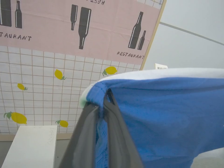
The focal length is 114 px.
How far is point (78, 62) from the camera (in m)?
0.580
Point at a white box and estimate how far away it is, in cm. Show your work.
Position in the image: (31, 147)
Edge pixels: (10, 146), (55, 146)
Span in the image = 55 − 10 = 45 px
Actual span ≈ 21.9 cm
Depth = focal length × actual span ÷ span in the image = 114 × 21.9 ÷ 45 = 55.5 cm
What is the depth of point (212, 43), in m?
0.951
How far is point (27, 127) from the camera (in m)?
0.664
